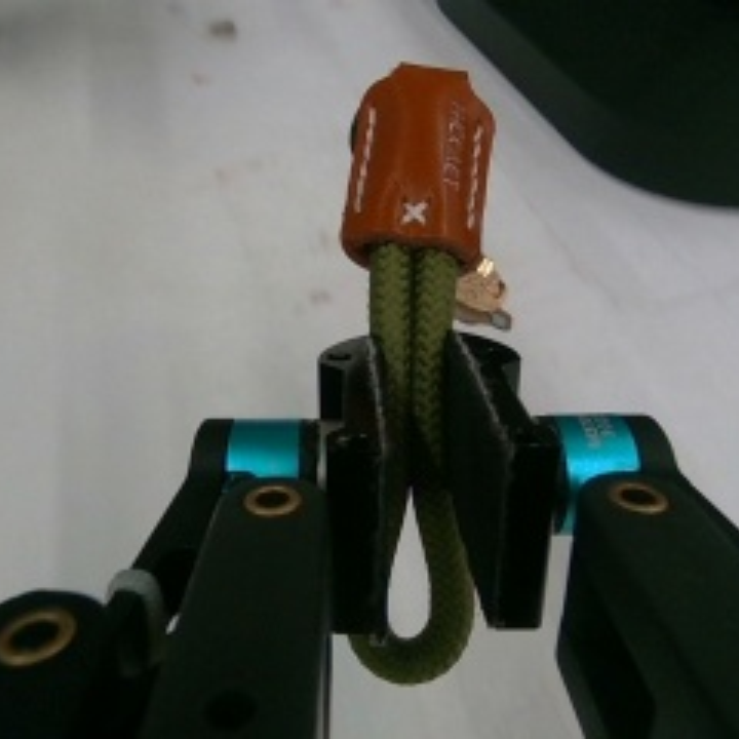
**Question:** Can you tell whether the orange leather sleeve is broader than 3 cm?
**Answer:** no

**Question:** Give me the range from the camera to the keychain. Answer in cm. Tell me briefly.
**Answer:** 9 cm, roughly.

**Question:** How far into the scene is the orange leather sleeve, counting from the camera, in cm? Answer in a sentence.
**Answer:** It's about 9 cm away.

